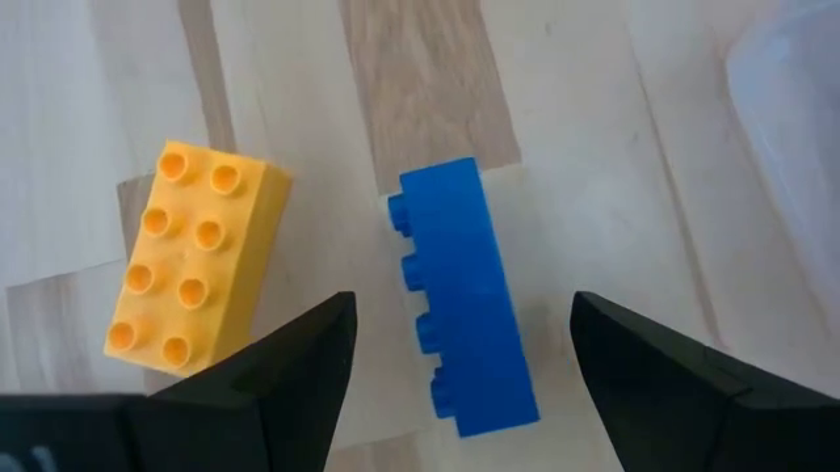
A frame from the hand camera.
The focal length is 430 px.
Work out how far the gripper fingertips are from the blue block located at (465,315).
0.8 cm

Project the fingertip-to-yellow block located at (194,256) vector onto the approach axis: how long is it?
1.2 cm

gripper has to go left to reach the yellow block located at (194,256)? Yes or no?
yes

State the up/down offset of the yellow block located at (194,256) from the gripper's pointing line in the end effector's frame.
up: 1.0 cm

